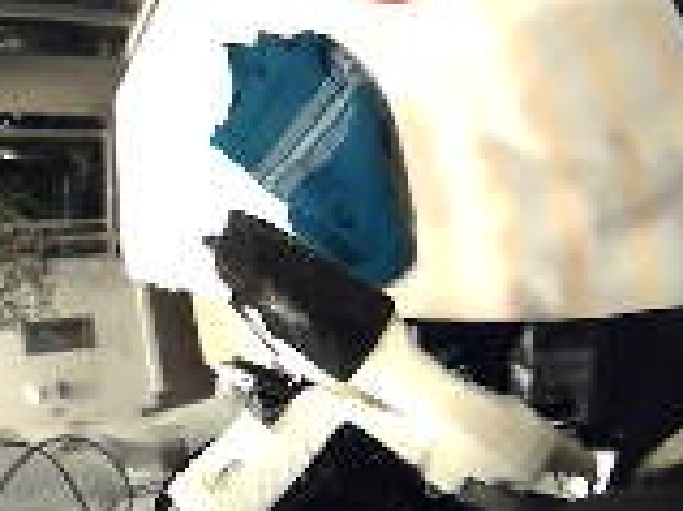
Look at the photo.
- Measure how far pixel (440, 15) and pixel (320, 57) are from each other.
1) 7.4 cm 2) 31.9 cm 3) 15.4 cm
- 3
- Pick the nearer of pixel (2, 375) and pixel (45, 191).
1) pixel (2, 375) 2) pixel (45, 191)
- 1
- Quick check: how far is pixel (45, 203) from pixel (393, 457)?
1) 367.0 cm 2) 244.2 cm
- 1
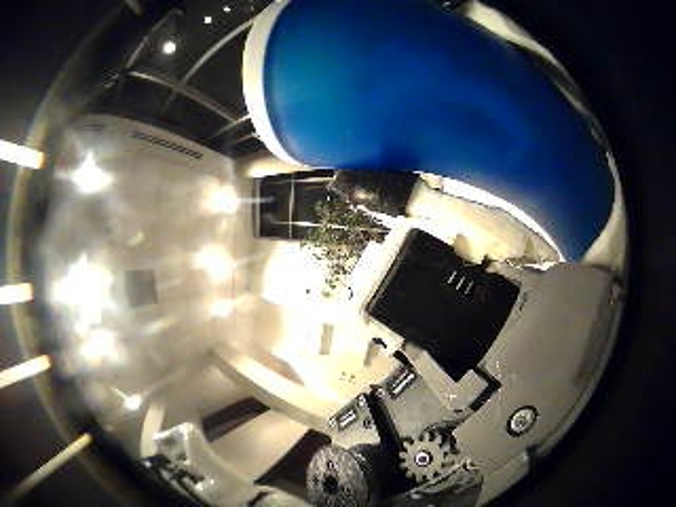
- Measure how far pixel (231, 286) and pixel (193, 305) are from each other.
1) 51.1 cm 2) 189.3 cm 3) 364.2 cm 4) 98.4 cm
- 4
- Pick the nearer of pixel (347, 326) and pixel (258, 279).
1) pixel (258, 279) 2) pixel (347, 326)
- 2
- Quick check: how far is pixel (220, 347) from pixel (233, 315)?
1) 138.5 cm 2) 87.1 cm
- 2
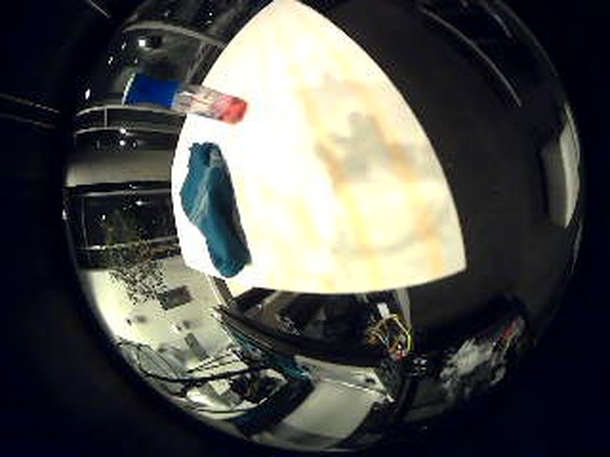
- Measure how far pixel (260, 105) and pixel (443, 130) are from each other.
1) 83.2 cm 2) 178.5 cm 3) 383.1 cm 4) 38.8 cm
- 1
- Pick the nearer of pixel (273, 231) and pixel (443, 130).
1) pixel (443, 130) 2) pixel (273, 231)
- 2
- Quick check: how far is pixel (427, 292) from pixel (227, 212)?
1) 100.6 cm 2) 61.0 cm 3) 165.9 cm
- 1
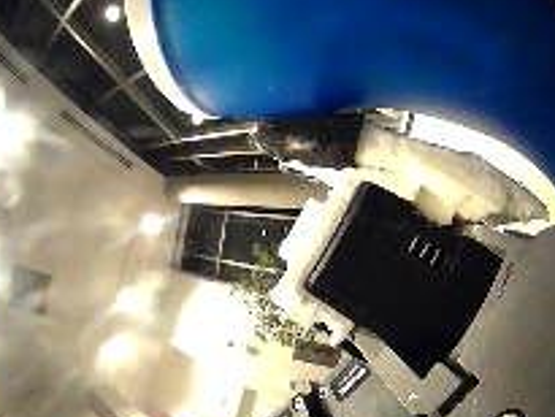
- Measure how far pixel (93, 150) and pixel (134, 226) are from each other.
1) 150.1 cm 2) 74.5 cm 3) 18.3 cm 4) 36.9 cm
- 1
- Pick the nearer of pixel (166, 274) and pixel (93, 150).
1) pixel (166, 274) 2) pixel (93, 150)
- 2
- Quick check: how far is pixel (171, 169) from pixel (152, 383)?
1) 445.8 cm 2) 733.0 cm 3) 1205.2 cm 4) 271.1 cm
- 1
